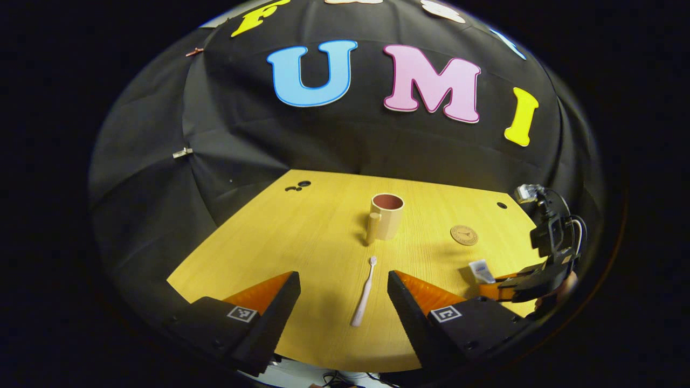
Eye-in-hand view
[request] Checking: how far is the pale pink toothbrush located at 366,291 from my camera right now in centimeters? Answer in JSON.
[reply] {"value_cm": 26.3}
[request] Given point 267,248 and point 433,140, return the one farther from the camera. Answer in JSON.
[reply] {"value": "point 433,140"}
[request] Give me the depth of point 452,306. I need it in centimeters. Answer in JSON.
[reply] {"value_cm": 6.7}
